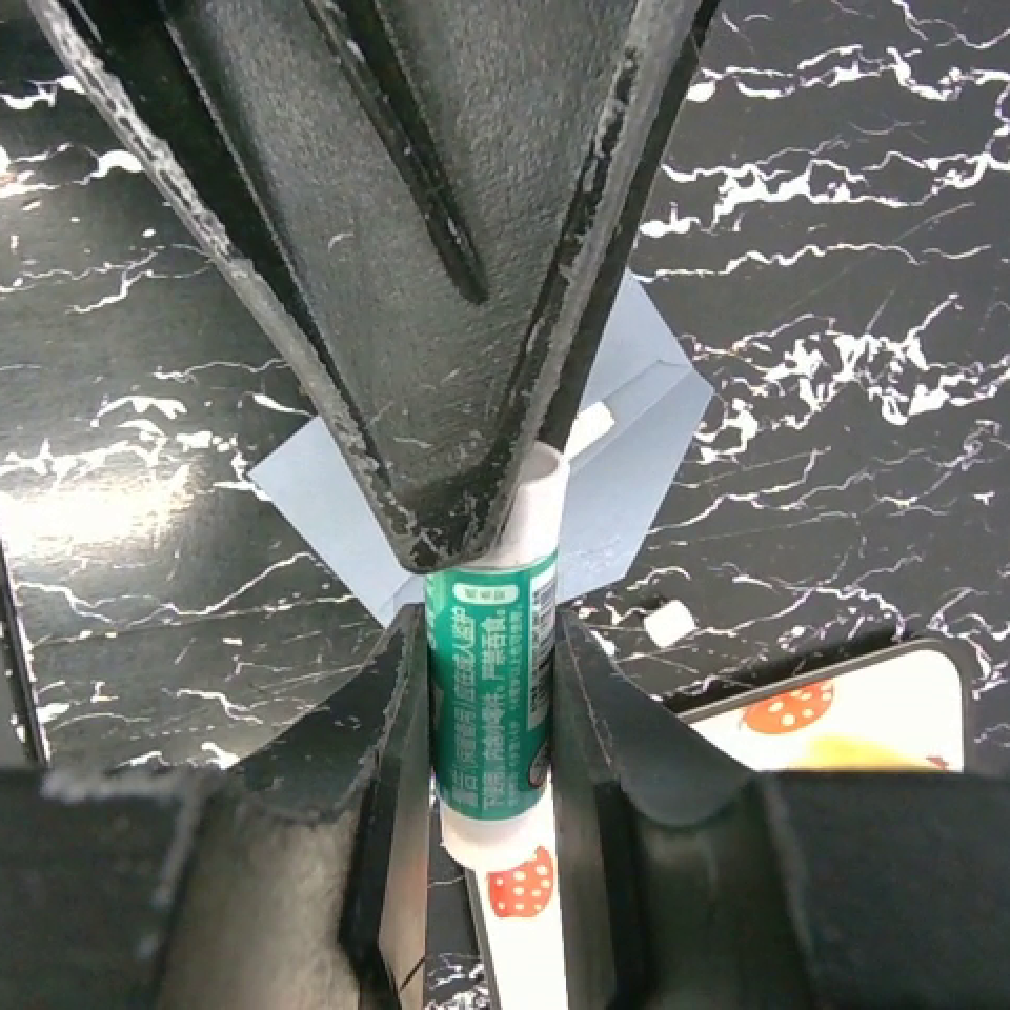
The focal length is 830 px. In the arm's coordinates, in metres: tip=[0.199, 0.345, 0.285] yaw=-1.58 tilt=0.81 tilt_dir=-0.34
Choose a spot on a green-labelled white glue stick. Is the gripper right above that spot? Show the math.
Green-labelled white glue stick: pixel (491, 705)
Going straight down, the gripper lands at: (322, 493)
Offset right in the picture: about -0.010 m (measured parallel to the ground, though from here the point appears right of the landing spot)
Offset up in the picture: about -0.005 m
Picture right, in the arm's axes = (cos(yaw), sin(yaw)) = (cos(-1.58), sin(-1.58)) = (-0.009, -1.000)
Picture up, in the arm's axes = (-sin(yaw), cos(yaw)) = (1.000, -0.009)
Move = offset right * picture right + offset up * picture up = -0.010 * (-0.009, -1.000) + (-0.005) * (1.000, -0.009) = (-0.005, 0.010) m
Target = tip + move = (0.199, 0.345) + (-0.005, 0.010) = (0.194, 0.355) m
Length of the move = sqrt((-0.005)^2 + 0.010^2) = 0.011 m
Lined up (within 0.02 m)? 0.011 < 0.02, so yes
